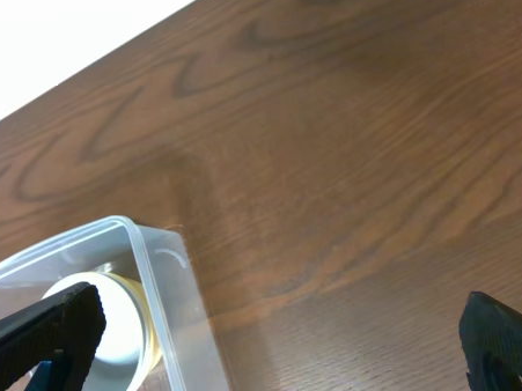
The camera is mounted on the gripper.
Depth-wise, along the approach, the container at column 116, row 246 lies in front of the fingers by 0.229 metres.
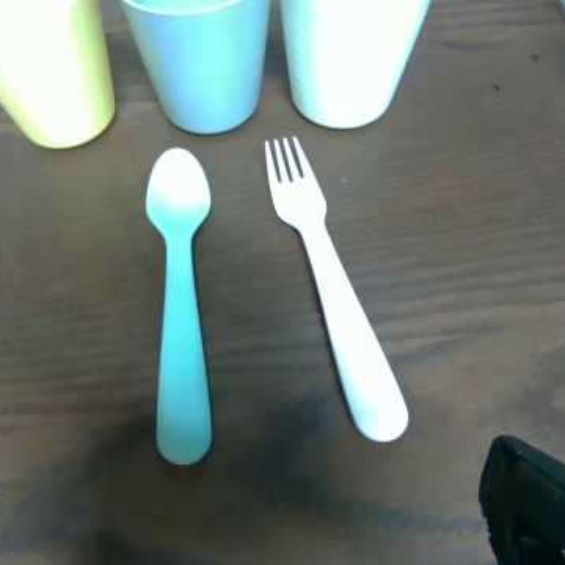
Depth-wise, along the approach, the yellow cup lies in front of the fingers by 0.181 metres.
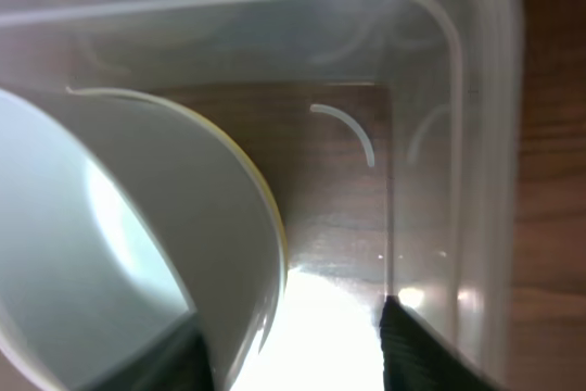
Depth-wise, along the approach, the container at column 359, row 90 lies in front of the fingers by 0.086 metres.
